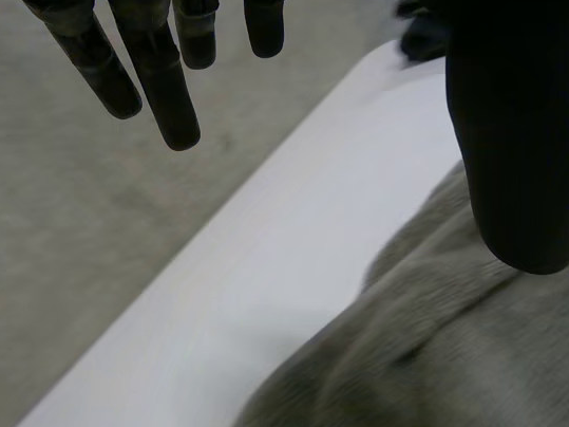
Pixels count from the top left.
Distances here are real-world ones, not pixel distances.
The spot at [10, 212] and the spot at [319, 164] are 377 millimetres apart.
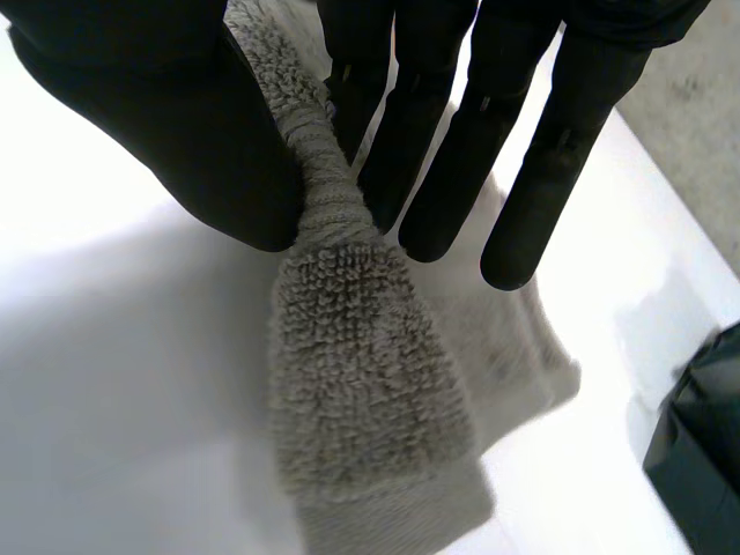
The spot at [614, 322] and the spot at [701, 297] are 192 millimetres apart.
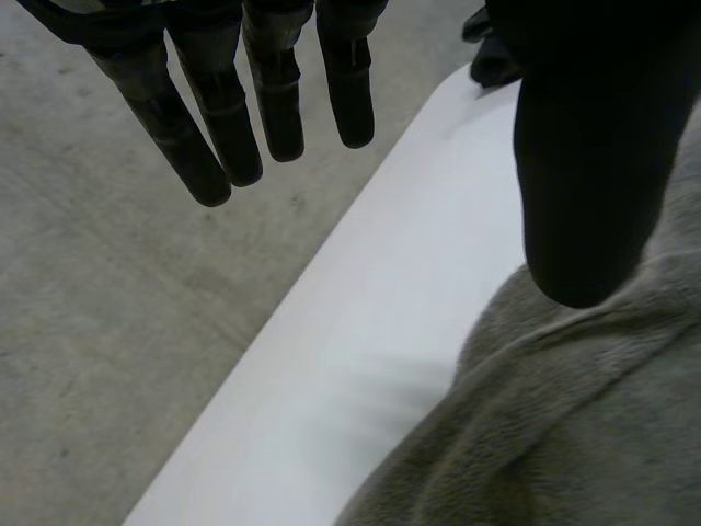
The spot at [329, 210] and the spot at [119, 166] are 295 millimetres apart.
